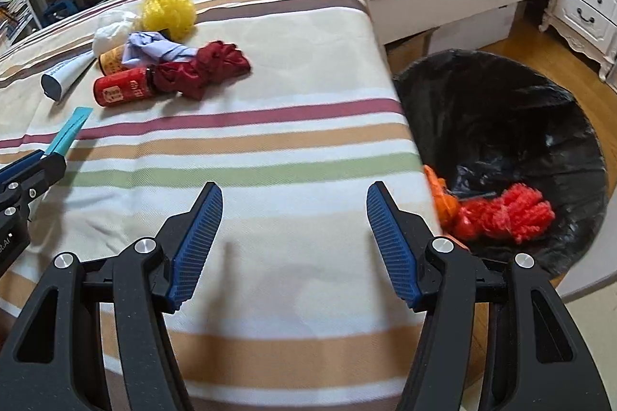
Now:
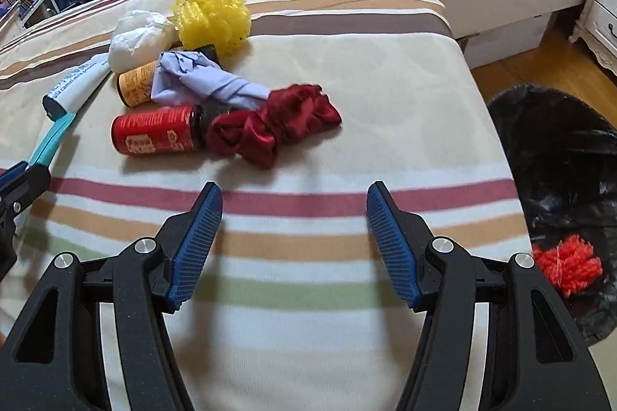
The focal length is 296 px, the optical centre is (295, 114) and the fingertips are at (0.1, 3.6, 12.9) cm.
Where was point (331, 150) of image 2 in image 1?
[242, 86]
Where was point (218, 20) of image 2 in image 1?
[171, 10]
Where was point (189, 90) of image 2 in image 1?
[148, 56]
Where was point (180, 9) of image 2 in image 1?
[145, 6]
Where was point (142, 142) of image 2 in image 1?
[114, 92]
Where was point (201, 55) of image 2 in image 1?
[157, 33]
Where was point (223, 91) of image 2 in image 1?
[170, 54]
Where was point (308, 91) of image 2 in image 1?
[225, 47]
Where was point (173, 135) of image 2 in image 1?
[135, 83]
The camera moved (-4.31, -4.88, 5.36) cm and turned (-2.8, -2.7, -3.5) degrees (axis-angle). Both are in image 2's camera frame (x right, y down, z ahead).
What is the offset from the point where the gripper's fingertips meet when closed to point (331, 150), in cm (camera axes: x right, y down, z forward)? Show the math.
Same point in image 1: (242, 86)
Lens distortion: small
Without the rotation = (242, 86) rotated by (2.8, 2.7, 3.5) degrees = (258, 69)
Shift in y = 69 - 150 = -81 px
Pixels from centre = 69 - 114 = -45 px
Depth = (focal length × move down - pixels from centre × move ahead) / shift = (296 × (-4.88) - (-45) × 5.36) / (-81) = (-1444.48 - (-241.2)) / (-81) = -1203.28 / (-81) = 14.9 cm
Right of the camera = (x - centre x) × depth / focal length = (331 - 295) × 14.9 / 296 = 1.8 cm
Down from the camera = (y - centre y) × depth / focal length = (150 - 114) × 14.9 / 296 = 1.8 cm
From the fingertips = (right, down, depth) - fingertips = (1.8, 1.8, 14.9) - (0.1, 3.6, 12.9) = (1.7, -1.8, 2.0) cm
Would the fingertips close on that exact spot? no
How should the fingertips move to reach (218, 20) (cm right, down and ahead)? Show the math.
Same point in image 1: (171, 10)
Lens distortion: too large to triangulate
Estimated depth ≈ 17.8 cm
Right of the camera ≈ -4.9 cm
Down from the camera ≈ -6.0 cm
From the fingertips = (right, down, depth) - fingertips = (-4.9, -6.0, 17.8) - (0.1, 3.6, 12.9) = (-5.0, -9.6, 4.9) cm
Would the fingertips close on that exact spot? no
